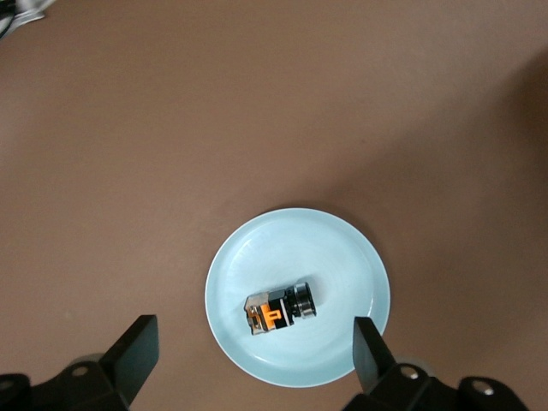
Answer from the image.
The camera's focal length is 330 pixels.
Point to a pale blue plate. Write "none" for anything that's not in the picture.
(x=258, y=258)
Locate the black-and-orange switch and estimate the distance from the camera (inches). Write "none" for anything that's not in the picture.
(x=280, y=309), 12.4 in
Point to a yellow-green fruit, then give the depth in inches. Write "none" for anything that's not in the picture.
none
